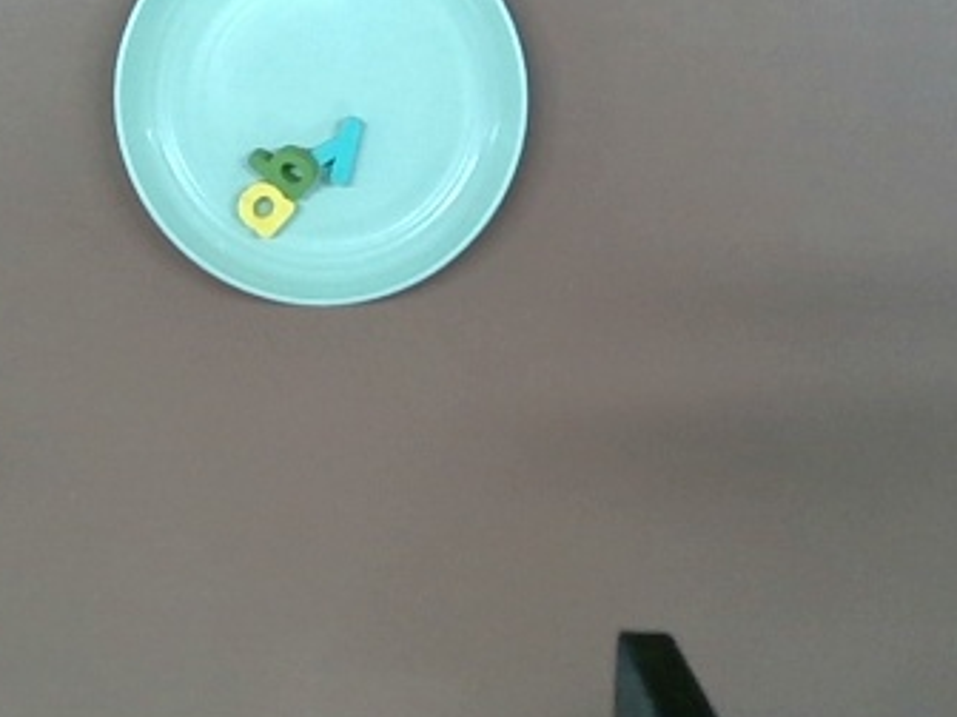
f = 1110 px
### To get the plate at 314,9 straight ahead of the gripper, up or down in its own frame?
up

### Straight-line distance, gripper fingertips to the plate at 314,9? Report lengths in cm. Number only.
41.6

